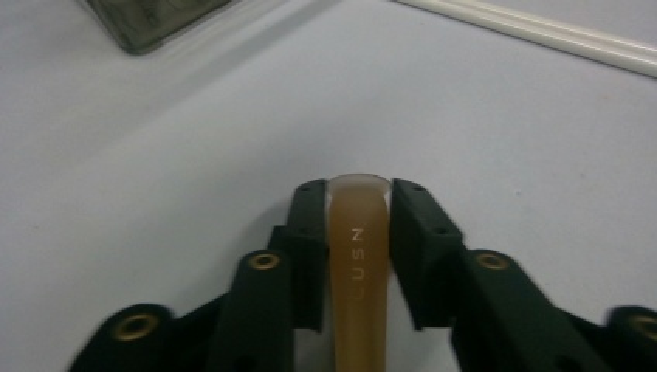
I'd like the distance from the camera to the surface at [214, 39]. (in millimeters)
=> around 147 mm
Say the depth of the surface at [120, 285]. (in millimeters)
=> around 106 mm
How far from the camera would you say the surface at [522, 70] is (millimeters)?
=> around 143 mm
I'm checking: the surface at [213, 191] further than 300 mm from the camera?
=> no
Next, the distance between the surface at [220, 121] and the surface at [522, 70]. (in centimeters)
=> around 12.8 cm
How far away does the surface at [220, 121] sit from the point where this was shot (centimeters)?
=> around 13.1 cm
